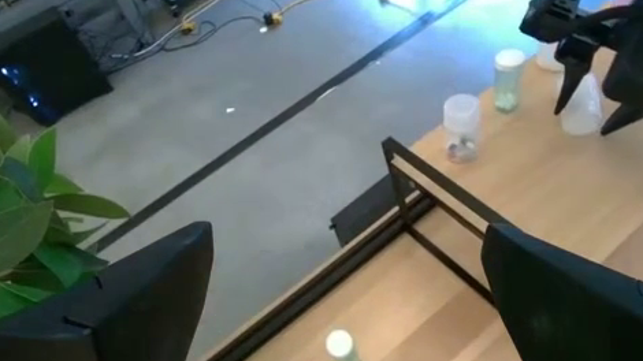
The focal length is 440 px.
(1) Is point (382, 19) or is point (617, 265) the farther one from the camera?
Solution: Point (382, 19)
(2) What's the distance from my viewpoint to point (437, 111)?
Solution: 6.2 feet
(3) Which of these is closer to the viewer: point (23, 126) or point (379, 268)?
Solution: Point (379, 268)
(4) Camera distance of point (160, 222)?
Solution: 6.1 feet
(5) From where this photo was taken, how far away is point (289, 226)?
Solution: 5.5 feet
